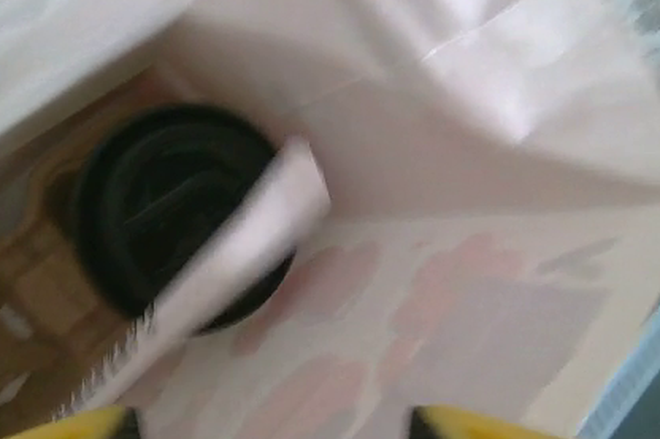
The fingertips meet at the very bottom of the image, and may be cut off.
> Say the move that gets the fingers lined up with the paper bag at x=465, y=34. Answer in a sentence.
Shift it 4.4 cm to the right and 4.6 cm up.
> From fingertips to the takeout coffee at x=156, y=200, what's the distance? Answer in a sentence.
I'd put it at 14.5 cm.
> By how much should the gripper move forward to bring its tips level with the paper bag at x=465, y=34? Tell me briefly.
7.7 cm in the pointing direction.
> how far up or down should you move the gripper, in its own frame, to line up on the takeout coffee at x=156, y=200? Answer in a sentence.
The gripper's vertical error to the takeout coffee at x=156, y=200, expressed in its own frame, is 2.5 cm down.
